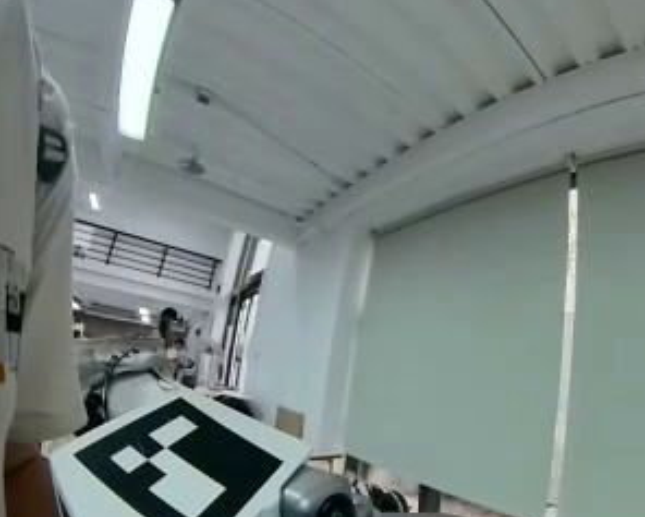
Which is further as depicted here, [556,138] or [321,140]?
[321,140]

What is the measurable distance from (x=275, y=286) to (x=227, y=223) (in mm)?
1061

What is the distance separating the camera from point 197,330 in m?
9.30

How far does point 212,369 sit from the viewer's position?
7613 millimetres

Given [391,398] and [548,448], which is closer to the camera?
[548,448]

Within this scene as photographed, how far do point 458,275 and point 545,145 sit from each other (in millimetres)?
1017

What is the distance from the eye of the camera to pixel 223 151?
340.4cm

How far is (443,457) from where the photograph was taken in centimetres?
165.8

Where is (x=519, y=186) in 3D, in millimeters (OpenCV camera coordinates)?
(1219, -549, 1967)

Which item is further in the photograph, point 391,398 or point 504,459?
point 391,398

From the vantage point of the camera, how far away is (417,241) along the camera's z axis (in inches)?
106.89

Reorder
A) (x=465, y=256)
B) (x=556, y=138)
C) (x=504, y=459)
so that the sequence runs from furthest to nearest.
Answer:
(x=465, y=256) > (x=556, y=138) > (x=504, y=459)

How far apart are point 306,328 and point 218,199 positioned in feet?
6.05

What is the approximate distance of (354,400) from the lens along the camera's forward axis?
270.5 cm

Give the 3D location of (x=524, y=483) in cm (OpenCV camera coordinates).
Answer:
(91.8, 108.3, 113.6)

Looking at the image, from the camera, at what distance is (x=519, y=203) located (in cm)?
190.4

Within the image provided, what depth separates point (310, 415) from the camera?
2.85 metres

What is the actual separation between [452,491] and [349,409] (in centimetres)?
132.7

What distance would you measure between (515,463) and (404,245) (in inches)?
78.89

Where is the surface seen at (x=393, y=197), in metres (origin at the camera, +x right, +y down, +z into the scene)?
(0.571, -0.531, 2.899)

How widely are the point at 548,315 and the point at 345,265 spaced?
2007 millimetres

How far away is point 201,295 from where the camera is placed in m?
9.81

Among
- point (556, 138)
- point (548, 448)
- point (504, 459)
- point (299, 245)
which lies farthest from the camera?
point (299, 245)
